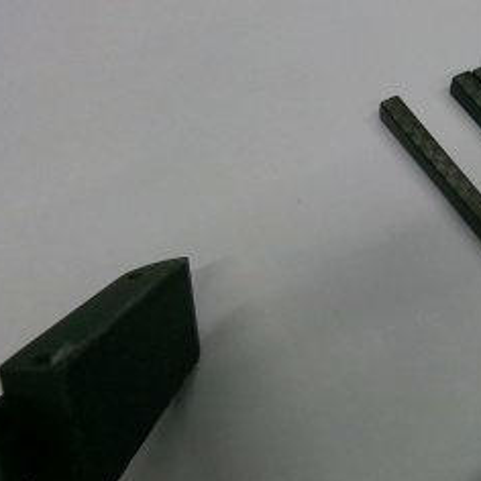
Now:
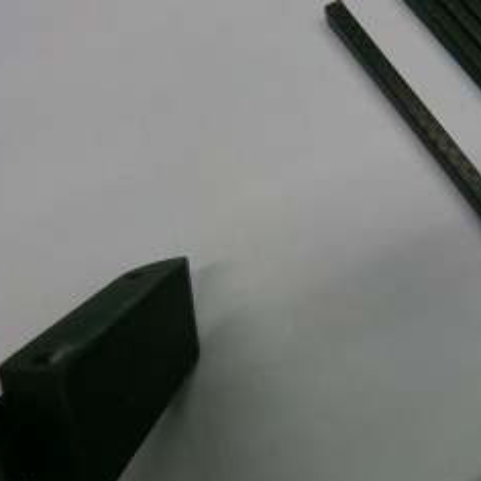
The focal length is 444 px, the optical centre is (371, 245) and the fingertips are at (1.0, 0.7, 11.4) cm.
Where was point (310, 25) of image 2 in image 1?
[364, 121]
